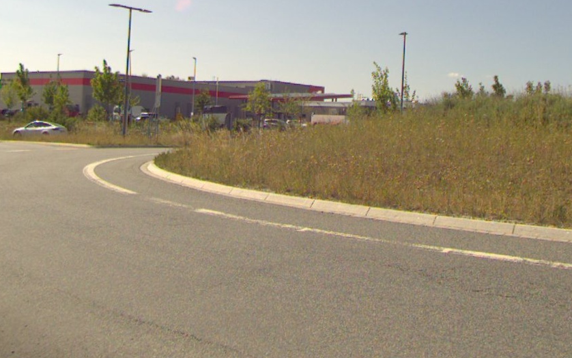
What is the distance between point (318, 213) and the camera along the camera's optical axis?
9.31 metres

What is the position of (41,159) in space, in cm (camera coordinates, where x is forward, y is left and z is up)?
(1721, 634, 49)

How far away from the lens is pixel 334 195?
10497mm

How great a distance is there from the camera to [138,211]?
8912 mm

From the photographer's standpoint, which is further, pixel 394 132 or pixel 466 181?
pixel 394 132

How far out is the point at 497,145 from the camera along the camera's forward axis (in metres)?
13.3

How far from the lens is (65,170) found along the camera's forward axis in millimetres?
14143

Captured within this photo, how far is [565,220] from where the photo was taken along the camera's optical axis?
872 centimetres

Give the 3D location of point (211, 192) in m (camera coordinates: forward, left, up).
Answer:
(11.14, 1.23, -0.20)

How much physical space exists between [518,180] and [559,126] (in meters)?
3.63

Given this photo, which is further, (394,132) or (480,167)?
(394,132)

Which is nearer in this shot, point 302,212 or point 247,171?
point 302,212

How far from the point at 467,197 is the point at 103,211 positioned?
530cm

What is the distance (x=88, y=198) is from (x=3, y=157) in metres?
8.83

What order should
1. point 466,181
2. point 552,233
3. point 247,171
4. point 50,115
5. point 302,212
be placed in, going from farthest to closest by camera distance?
point 50,115, point 247,171, point 466,181, point 302,212, point 552,233

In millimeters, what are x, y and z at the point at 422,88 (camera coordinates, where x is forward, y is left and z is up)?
(19307, -3887, 2506)

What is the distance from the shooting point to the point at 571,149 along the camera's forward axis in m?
11.8

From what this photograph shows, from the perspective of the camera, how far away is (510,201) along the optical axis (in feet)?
31.6

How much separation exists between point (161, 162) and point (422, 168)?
6633mm

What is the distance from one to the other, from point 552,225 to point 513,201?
6.56 ft

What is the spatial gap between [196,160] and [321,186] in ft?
14.1

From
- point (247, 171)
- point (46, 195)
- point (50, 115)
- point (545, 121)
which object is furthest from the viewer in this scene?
point (50, 115)

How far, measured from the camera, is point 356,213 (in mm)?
9246
